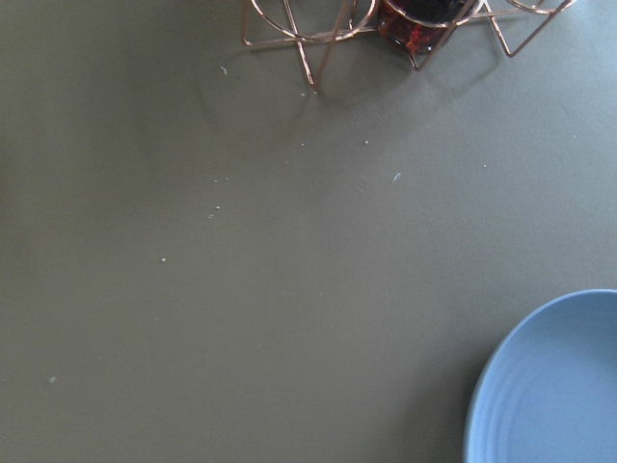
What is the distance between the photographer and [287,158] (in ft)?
1.028

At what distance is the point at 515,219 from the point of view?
33.5cm

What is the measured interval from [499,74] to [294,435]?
1.034ft

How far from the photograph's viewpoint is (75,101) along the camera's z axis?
0.296 metres

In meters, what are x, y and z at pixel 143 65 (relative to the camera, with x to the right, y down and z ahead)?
(-0.115, -0.117, 0.311)

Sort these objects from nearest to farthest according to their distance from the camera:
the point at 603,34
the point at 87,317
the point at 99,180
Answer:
the point at 87,317 < the point at 99,180 < the point at 603,34

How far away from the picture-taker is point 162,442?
25.7 centimetres

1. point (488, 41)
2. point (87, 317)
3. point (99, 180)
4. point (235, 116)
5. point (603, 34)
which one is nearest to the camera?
point (87, 317)

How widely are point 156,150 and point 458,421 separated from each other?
0.266 meters

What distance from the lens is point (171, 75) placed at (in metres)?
0.313

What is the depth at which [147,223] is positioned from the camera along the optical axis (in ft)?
0.936

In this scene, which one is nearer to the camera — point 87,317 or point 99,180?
point 87,317

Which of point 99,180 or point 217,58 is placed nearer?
point 99,180

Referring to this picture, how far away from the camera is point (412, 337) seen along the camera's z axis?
29.9 centimetres

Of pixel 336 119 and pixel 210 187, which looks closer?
pixel 210 187

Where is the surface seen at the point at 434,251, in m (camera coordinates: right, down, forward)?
(0.088, 0.012, 0.317)

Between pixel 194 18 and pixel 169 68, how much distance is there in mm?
46

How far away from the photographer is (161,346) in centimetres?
26.9

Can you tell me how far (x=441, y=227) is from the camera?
0.322 m

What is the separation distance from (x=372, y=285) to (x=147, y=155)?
0.172m

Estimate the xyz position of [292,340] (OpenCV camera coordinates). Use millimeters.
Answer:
(-10, 68, 284)

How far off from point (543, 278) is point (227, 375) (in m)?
0.234

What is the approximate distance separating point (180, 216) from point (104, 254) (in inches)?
2.01
